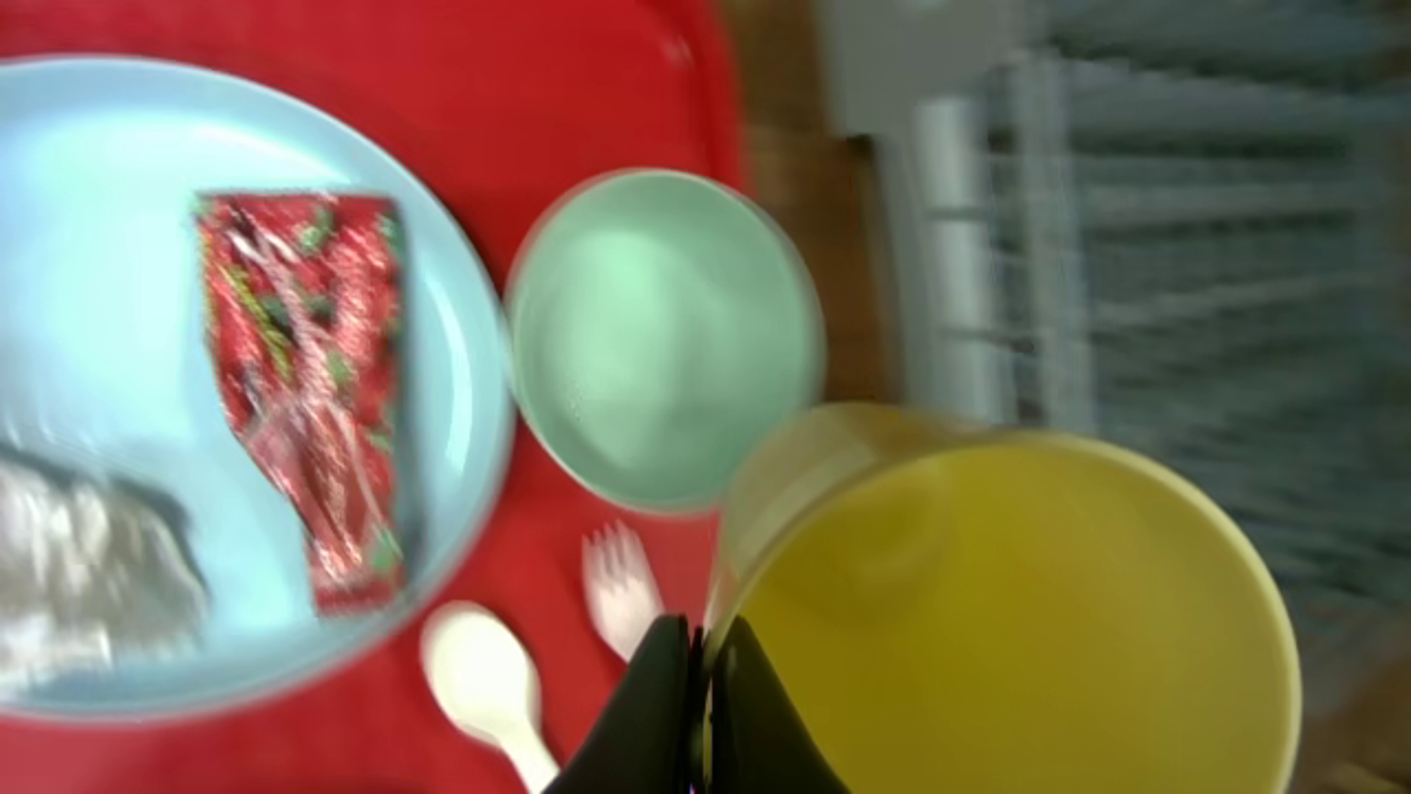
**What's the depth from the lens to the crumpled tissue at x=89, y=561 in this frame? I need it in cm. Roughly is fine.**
19

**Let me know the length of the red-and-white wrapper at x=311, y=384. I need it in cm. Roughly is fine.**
13

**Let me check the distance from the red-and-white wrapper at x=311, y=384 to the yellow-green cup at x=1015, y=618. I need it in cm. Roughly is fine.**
21

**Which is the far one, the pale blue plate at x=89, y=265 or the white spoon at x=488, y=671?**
white spoon

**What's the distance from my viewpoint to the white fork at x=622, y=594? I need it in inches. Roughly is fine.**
11

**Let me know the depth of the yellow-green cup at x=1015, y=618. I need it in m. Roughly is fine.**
0.13

